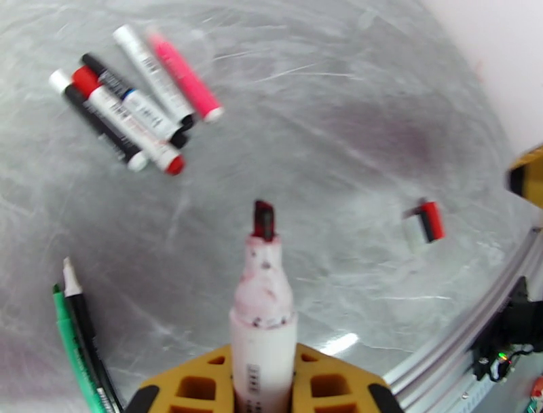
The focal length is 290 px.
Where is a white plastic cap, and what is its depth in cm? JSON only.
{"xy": [59, 81], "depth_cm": 17.8}
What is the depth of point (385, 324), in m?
0.221
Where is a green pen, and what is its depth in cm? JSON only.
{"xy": [64, 325], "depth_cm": 14.7}
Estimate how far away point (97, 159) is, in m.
0.190
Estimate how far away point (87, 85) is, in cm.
18.5
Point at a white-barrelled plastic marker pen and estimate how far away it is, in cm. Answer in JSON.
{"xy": [263, 316], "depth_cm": 5.4}
